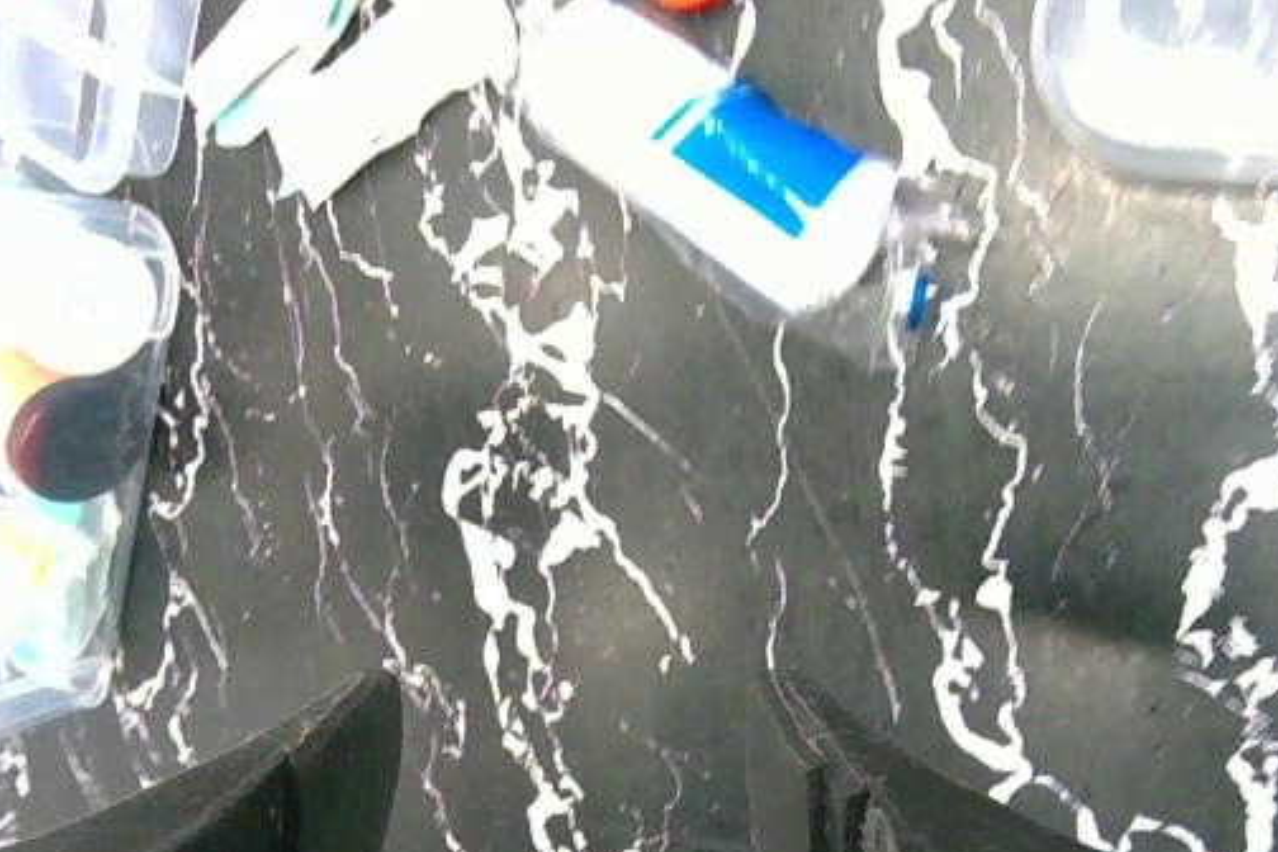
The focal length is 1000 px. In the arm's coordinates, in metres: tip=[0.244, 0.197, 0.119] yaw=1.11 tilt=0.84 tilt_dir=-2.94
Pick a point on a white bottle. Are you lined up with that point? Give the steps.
White bottle: at (784, 204)
Where the gripper would land, going straight down: (831, 554)
Error right in the picture ~ -0.002 m
Error up in the picture ~ 0.075 m
Picture right, in the arm's axes = (cos(yaw), sin(yaw)) = (cos(1.11), sin(1.11)) = (0.445, 0.896)
Picture up, in the arm's axes = (-sin(yaw), cos(yaw)) = (-0.896, 0.445)
Move = error right * picture right + error up * picture up = -0.002 * (0.445, 0.896) + 0.075 * (-0.896, 0.445) = (-0.068, 0.032) m
Target = tip + move = (0.244, 0.197) + (-0.068, 0.032) = (0.176, 0.229) m
Length of the move = sqrt((-0.068)**2 + 0.032**2) = 0.075 m
Lined up (within 0.02 m)? 0.075 >= 0.02, so no
